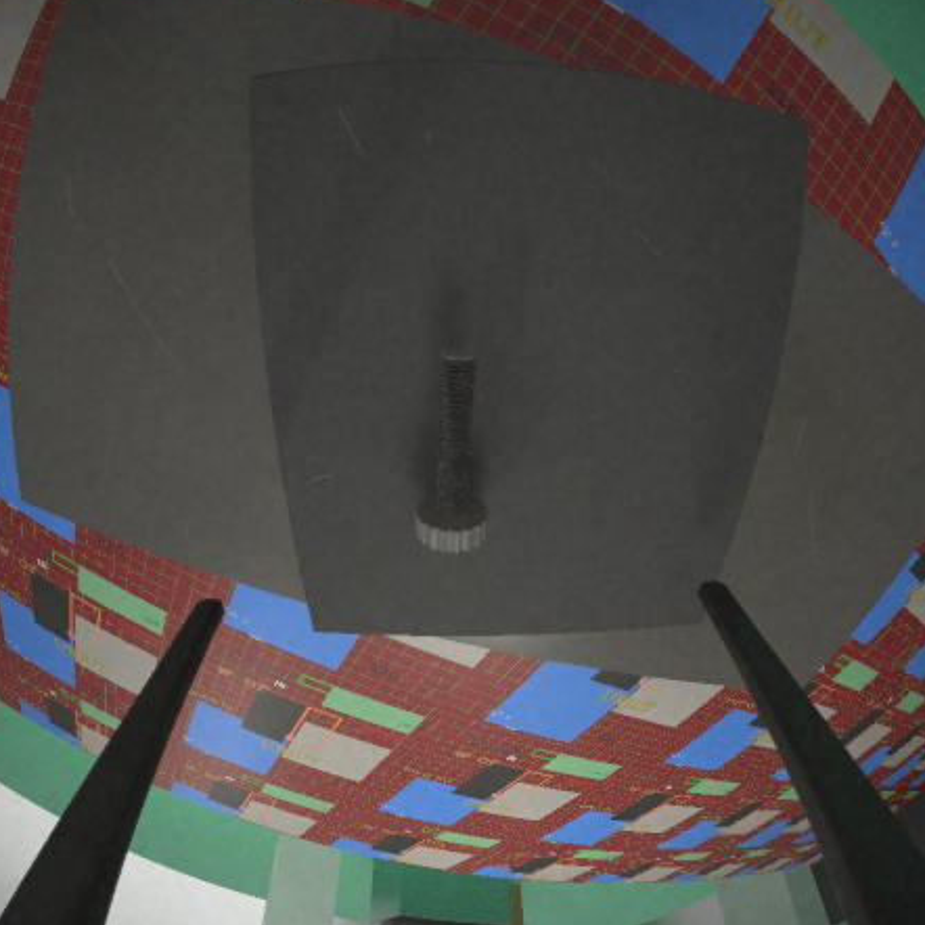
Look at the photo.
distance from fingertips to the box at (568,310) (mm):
64
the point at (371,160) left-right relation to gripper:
left
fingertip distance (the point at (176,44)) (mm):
197
